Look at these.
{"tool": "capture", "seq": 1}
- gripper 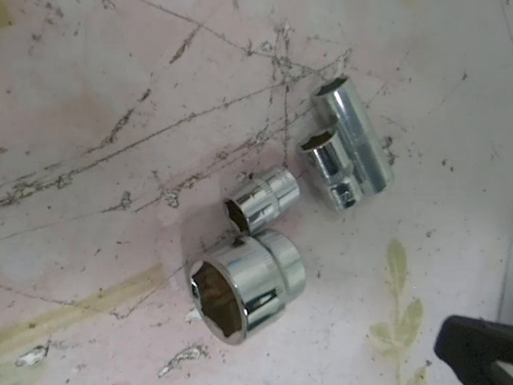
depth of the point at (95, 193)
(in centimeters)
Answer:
about 15.2 cm
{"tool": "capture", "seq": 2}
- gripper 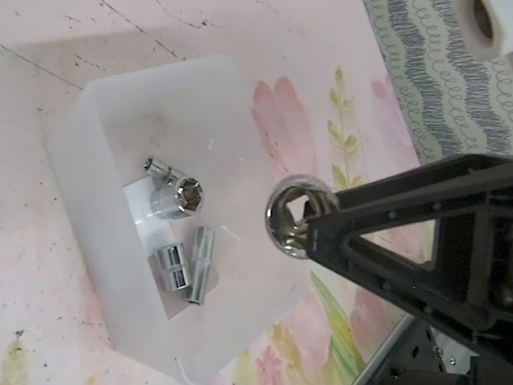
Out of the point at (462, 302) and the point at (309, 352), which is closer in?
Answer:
the point at (462, 302)
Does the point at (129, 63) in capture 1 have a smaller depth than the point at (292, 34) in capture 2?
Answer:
yep
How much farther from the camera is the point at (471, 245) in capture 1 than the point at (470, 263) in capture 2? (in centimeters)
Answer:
6.4 cm
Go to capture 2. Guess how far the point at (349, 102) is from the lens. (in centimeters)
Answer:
about 52.3 cm
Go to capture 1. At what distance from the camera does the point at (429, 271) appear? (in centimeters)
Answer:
about 25.0 cm
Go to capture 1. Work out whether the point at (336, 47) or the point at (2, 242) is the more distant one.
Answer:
the point at (336, 47)
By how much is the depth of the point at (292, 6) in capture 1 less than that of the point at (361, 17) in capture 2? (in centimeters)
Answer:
39.2 cm
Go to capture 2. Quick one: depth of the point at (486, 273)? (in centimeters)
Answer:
about 18.1 cm
